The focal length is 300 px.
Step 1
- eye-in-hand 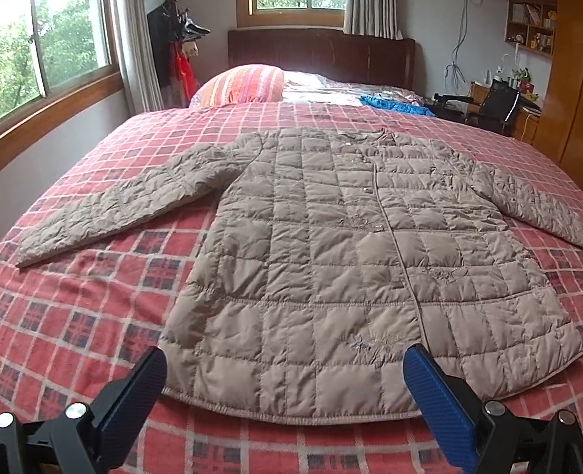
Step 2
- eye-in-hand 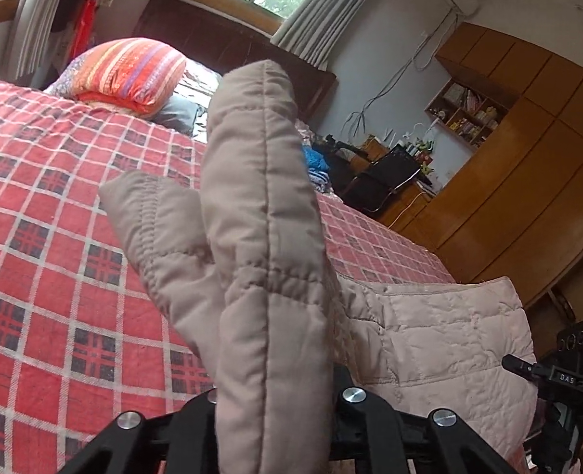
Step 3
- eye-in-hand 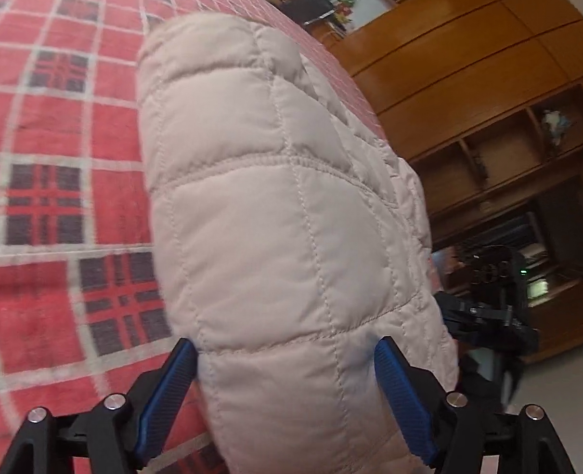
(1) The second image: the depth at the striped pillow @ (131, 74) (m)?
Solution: about 0.93 metres
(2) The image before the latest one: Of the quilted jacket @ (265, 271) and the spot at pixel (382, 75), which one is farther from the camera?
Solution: the spot at pixel (382, 75)
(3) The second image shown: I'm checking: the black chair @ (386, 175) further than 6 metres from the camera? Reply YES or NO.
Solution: NO
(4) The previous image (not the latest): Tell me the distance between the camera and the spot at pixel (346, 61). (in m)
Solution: about 2.40 metres
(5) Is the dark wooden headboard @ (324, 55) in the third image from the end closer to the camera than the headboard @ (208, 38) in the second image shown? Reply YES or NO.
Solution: NO
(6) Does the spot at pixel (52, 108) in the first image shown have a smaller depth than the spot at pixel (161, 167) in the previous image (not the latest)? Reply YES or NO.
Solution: NO
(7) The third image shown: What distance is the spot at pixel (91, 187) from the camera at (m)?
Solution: about 0.12 metres
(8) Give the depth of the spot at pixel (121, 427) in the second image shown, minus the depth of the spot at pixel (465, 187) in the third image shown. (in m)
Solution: -1.57 metres
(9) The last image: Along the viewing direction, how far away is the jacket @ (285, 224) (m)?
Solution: about 0.10 metres
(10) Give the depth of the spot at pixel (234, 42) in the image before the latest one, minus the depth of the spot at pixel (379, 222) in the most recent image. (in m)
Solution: 1.88 metres
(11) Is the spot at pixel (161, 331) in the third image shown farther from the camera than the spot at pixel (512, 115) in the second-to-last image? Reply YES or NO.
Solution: NO
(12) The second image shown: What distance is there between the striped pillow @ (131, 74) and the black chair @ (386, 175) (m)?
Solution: about 2.09 metres
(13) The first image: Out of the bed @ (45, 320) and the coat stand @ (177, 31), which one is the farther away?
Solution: the coat stand
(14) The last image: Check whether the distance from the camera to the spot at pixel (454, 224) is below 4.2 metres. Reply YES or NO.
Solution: YES
